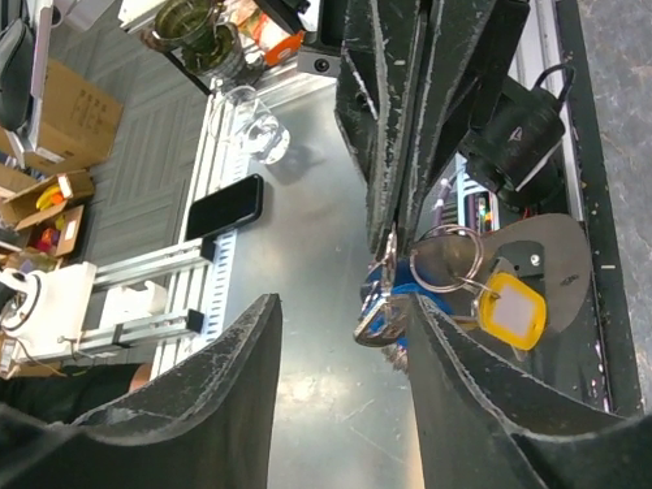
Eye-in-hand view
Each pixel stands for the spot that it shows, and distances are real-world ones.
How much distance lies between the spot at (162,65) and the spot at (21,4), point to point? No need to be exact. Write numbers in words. two thousand five hundred seventy millimetres
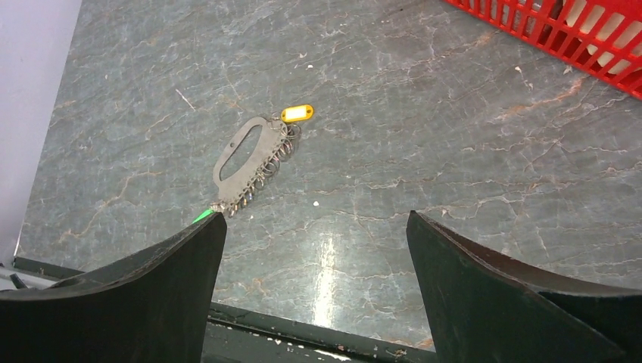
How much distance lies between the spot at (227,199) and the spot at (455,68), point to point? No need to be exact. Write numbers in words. three hundred fifty-three millimetres
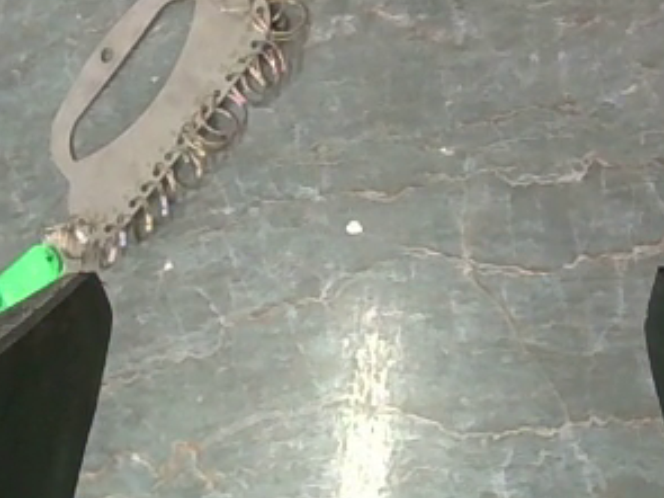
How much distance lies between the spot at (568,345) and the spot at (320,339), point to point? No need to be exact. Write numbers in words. one hundred thirteen millimetres
